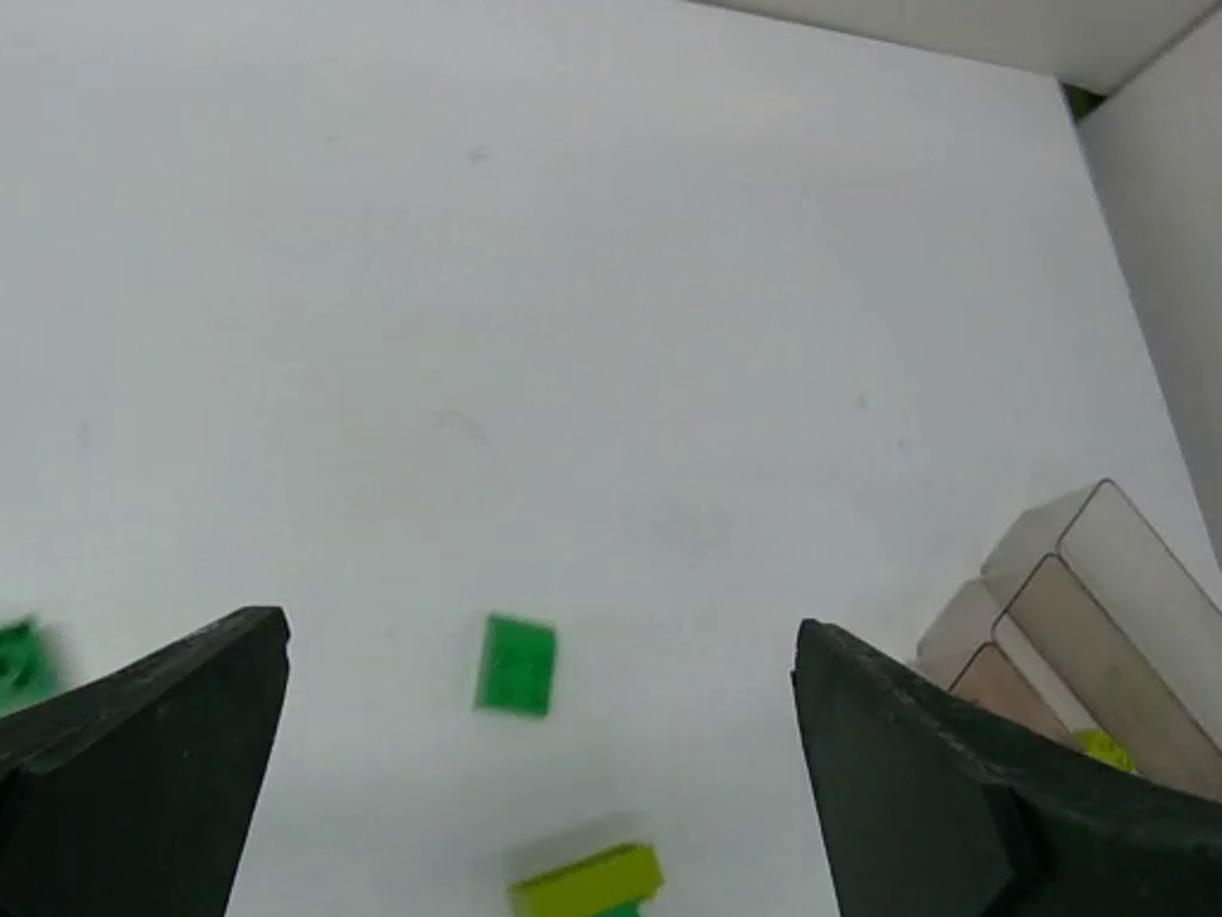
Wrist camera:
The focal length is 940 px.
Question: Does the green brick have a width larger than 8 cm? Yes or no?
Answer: no

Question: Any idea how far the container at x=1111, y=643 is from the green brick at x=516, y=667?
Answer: approximately 35.2 cm

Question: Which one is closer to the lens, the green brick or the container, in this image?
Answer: the green brick

